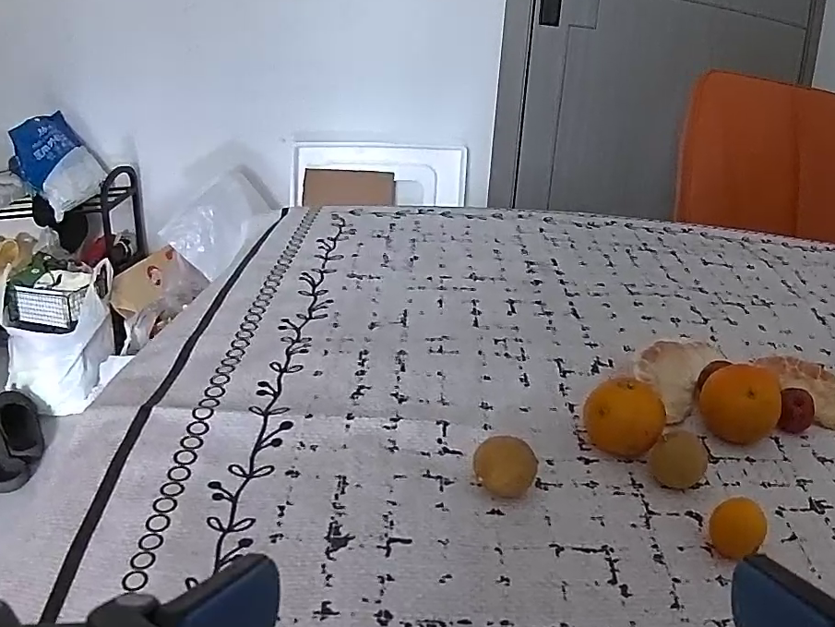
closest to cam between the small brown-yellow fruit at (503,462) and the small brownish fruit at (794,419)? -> The small brown-yellow fruit.
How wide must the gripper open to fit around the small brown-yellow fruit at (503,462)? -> Approximately 2.7cm.
